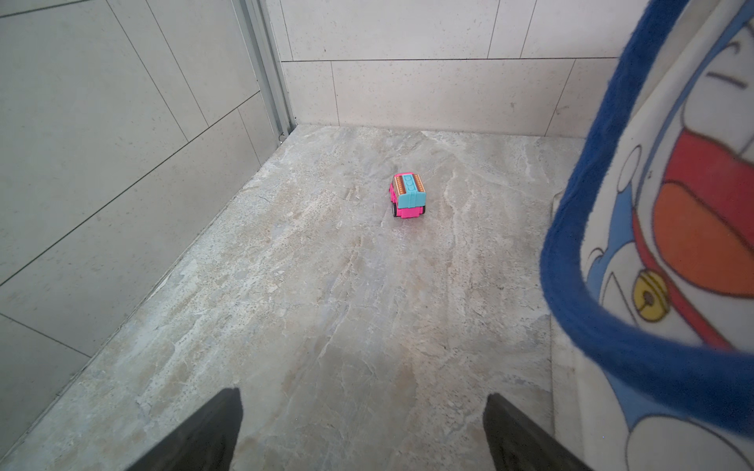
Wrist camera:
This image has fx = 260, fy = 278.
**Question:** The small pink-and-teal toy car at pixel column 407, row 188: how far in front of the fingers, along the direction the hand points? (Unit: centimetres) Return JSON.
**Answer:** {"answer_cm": 16.8}

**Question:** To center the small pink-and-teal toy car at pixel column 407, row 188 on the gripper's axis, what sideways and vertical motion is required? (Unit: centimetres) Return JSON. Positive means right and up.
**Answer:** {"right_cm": 3.2, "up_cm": 2.0}

